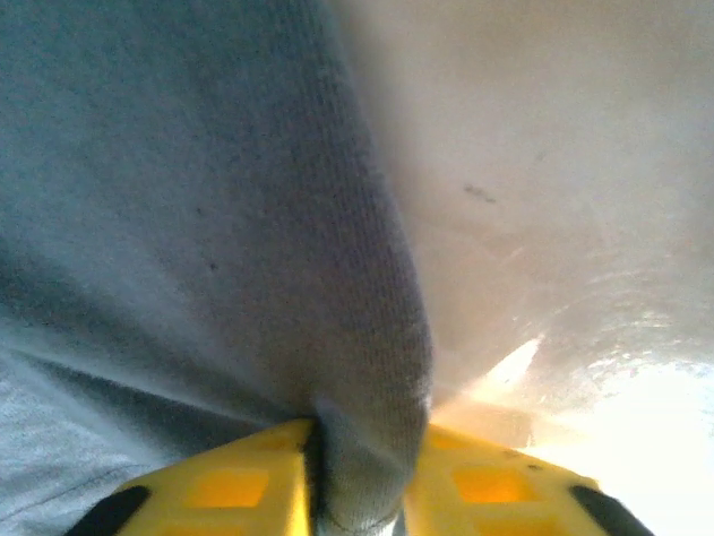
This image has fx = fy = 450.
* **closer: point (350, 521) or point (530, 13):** point (530, 13)
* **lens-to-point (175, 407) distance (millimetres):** 94
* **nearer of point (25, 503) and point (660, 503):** point (660, 503)
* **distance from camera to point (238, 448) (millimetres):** 76
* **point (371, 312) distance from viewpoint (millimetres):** 65
